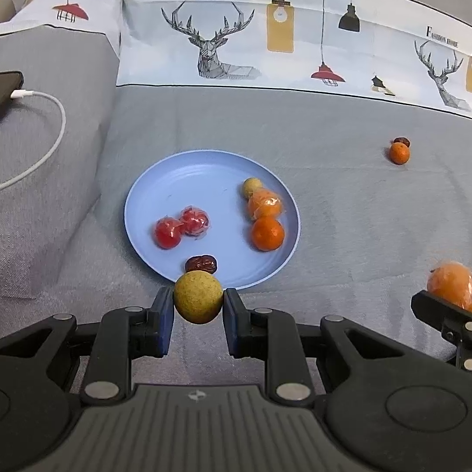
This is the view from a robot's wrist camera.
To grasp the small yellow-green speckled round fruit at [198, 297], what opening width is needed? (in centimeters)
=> 2.1 cm
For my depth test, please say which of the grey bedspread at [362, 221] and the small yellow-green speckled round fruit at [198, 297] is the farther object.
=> The grey bedspread
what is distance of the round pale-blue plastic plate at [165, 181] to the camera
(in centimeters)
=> 40.8 cm
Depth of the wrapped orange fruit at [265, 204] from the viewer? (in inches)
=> 14.5 in
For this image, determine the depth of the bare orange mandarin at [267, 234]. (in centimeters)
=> 35.0 cm
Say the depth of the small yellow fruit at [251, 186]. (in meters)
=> 0.396 m
